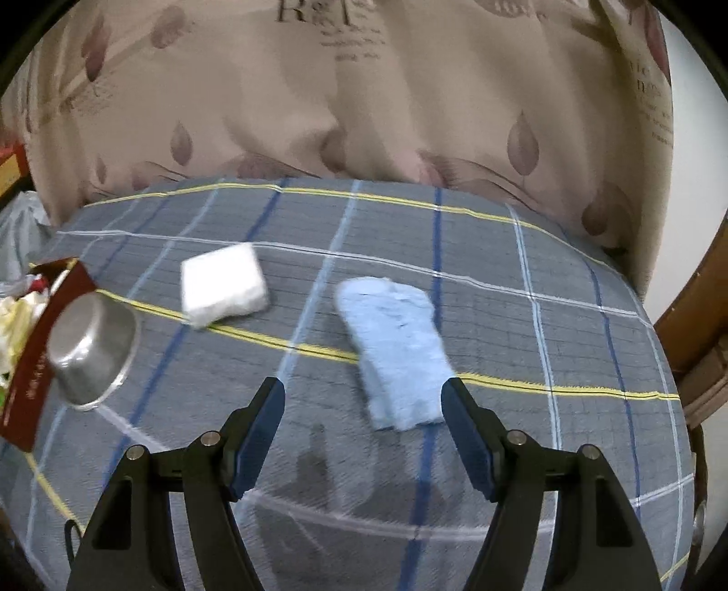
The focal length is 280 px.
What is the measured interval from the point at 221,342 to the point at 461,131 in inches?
14.42

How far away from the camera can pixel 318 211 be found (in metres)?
0.323

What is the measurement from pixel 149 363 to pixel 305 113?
34.6 cm

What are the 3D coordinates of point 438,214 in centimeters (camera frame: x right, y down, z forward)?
(9.3, -11.4, 31.9)

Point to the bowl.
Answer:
(89, 350)

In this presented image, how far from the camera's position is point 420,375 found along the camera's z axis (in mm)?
156

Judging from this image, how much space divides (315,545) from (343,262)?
0.235 m

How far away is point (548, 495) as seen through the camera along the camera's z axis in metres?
0.129

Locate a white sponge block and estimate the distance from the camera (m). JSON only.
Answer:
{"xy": [223, 284], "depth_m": 0.208}

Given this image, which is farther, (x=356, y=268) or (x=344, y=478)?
(x=356, y=268)

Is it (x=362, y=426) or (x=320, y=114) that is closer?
(x=362, y=426)

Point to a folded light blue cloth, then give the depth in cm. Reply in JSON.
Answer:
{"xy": [396, 350], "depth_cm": 16.5}

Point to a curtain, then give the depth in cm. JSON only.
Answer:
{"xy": [364, 91], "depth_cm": 27.0}

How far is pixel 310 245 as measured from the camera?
0.928 feet

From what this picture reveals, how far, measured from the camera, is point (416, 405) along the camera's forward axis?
0.465 feet

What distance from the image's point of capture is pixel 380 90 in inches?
10.47

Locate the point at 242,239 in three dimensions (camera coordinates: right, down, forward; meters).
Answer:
(-0.135, -0.078, 0.290)

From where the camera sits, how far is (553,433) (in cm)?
16.1

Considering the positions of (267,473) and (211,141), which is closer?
(267,473)

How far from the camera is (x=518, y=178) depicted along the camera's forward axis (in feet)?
1.073

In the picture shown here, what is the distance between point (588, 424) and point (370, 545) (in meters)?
0.193
